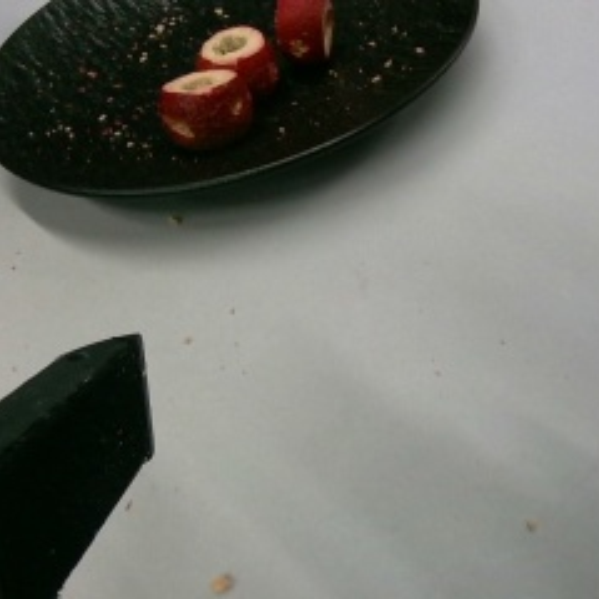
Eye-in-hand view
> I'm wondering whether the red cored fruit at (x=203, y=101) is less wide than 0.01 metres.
No
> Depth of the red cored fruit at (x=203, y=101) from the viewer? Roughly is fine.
Around 0.18 metres
